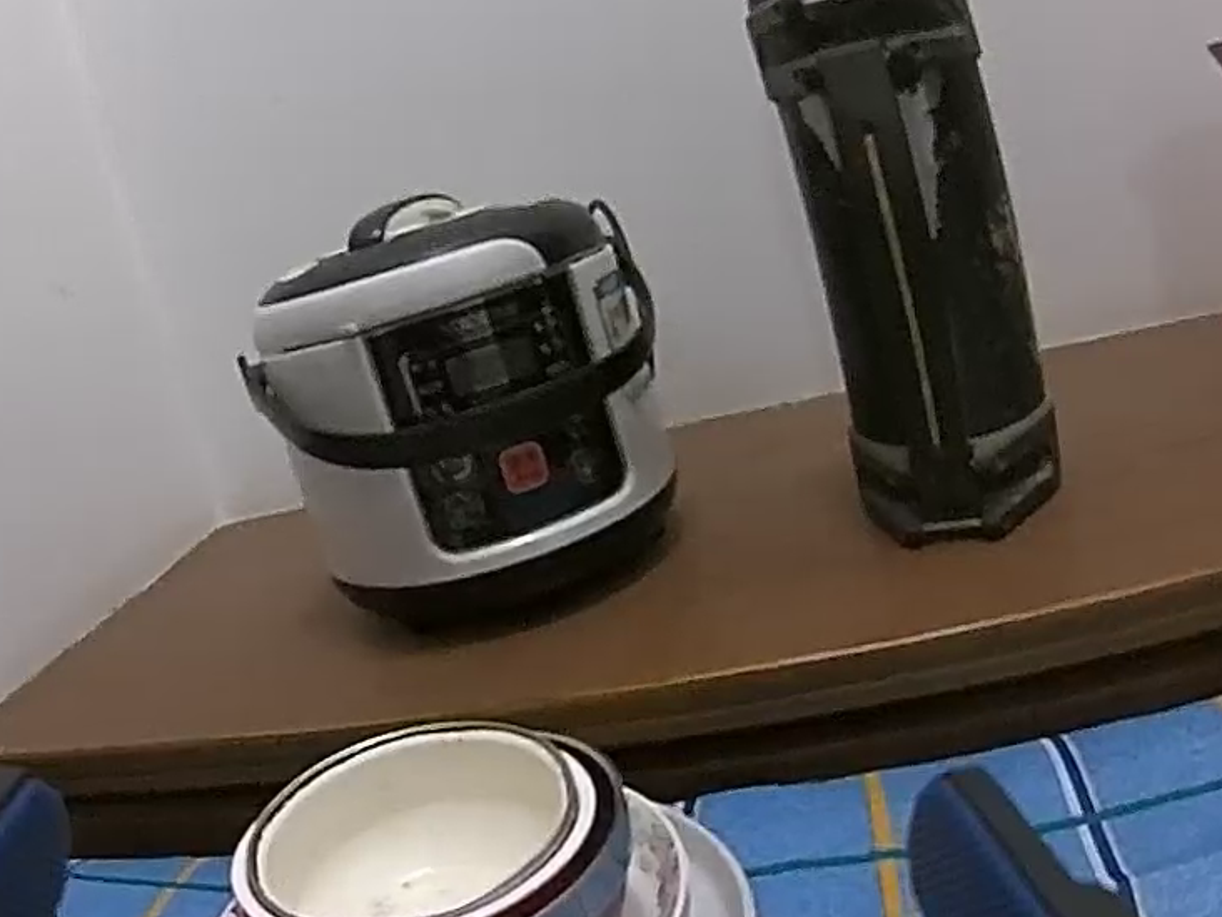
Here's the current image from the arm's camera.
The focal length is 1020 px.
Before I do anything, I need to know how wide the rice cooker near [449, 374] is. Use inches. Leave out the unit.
7.9

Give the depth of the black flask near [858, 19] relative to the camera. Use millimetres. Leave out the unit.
394

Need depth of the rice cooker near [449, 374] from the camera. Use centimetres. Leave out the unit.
48.6

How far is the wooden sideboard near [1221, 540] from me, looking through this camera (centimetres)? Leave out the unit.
37.1

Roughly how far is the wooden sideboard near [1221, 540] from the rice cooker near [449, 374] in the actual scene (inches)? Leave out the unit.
14.7

